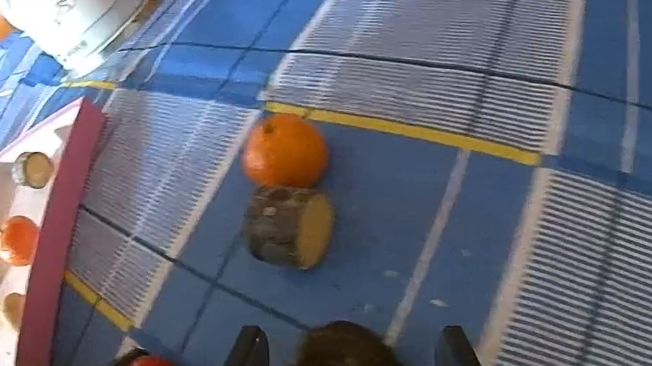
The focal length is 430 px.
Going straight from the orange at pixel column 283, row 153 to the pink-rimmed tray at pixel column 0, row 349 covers 287 mm.
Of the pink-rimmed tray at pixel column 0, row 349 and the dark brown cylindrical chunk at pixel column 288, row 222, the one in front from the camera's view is the dark brown cylindrical chunk.
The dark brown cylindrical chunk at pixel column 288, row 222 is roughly 40 mm across.
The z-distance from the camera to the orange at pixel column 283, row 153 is 201 mm.
